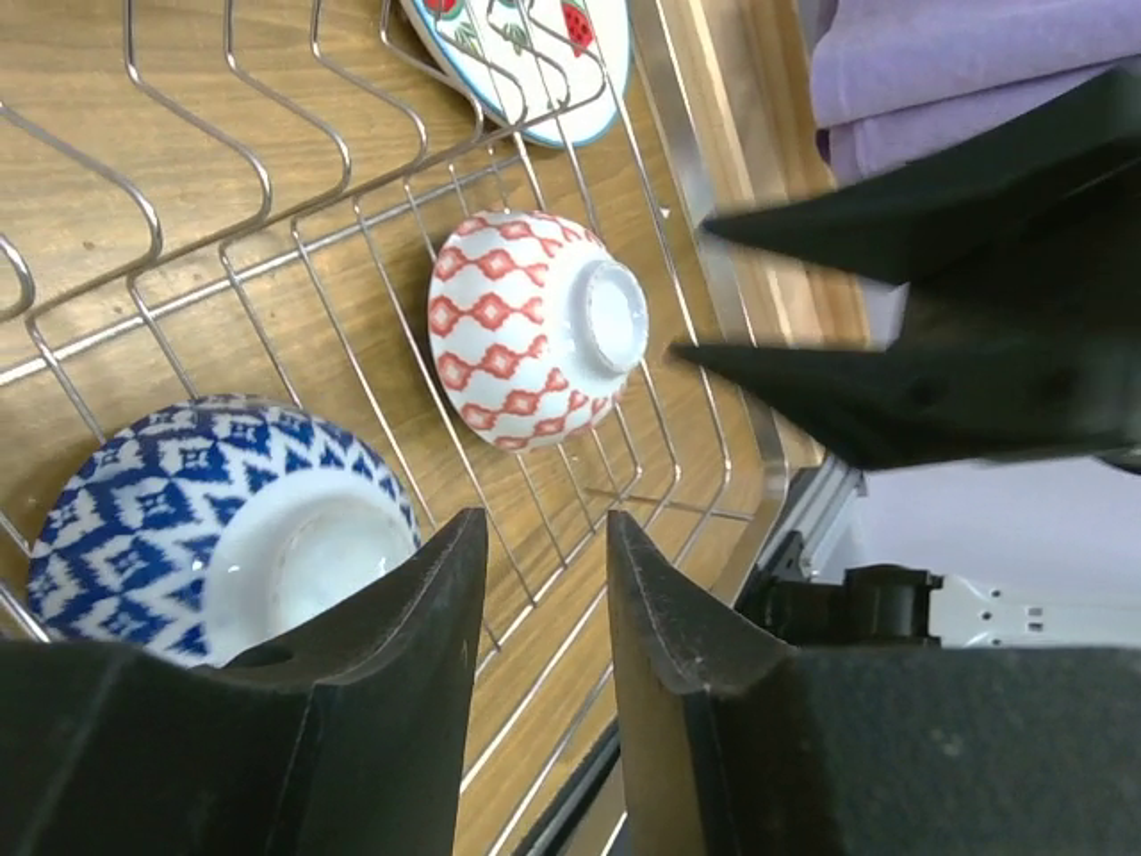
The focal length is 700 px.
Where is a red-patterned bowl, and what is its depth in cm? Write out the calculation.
Location: (537, 316)
Edges: (538, 213), (538, 444)
Apparent span = 444 - 213 = 231 px
True span: about 10.2 cm
Distance from the camera = focal length * true span / apparent span = 700 * 10.2 / 231 = 30.9 cm
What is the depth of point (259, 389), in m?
0.27
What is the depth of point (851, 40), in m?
0.46
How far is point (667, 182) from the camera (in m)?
0.53
